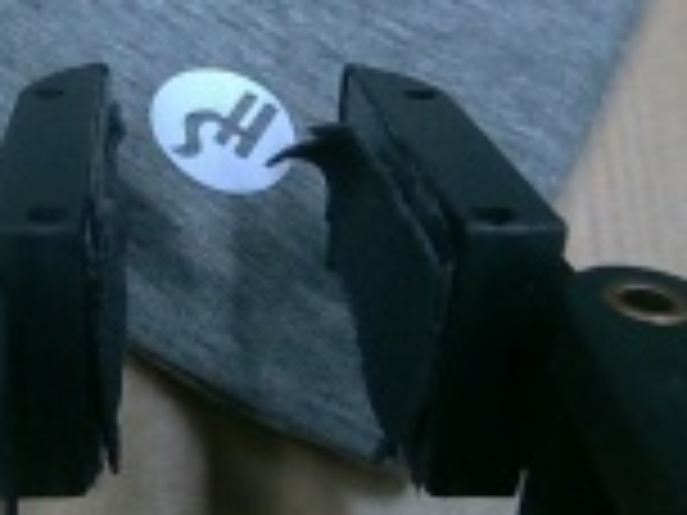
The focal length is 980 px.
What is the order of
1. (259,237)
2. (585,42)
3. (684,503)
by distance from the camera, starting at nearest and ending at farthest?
(684,503) → (259,237) → (585,42)

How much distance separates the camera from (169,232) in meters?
0.101

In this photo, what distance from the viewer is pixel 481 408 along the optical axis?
80 millimetres

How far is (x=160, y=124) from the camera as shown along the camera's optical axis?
10.5 cm

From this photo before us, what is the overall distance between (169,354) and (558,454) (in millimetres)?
40

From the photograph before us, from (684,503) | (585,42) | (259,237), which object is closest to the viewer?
(684,503)

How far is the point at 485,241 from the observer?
0.074m

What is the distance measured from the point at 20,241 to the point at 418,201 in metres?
0.032

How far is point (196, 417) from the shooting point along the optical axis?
4.10 inches

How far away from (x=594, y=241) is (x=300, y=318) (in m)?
0.045

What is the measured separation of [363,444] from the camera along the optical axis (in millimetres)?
109

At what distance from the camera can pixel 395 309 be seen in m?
0.084

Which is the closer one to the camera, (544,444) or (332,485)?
(544,444)

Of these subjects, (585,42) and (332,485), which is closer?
(332,485)

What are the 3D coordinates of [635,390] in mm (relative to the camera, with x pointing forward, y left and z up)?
(67, -18, -8)

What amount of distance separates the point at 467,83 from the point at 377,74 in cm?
2.4

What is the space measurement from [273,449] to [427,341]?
3.6 centimetres

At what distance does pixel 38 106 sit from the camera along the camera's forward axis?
0.280ft

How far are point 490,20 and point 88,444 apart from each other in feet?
0.258

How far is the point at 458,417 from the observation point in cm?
8.0

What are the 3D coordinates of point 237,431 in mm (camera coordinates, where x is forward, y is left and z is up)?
(106, 12, -18)

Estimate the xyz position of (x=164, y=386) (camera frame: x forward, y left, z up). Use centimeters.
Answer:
(9.9, 1.8, -1.3)

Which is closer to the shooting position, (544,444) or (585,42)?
(544,444)
